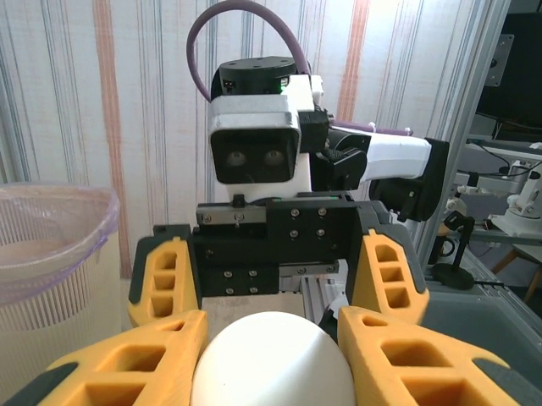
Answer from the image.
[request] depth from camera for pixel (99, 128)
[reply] 0.756 m.
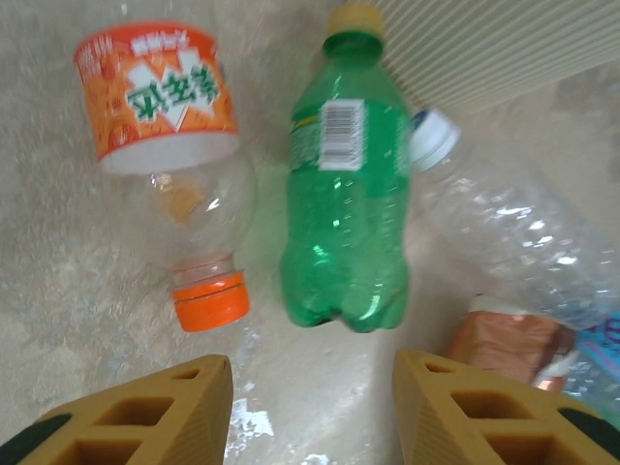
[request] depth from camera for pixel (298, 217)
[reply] 0.169 m.
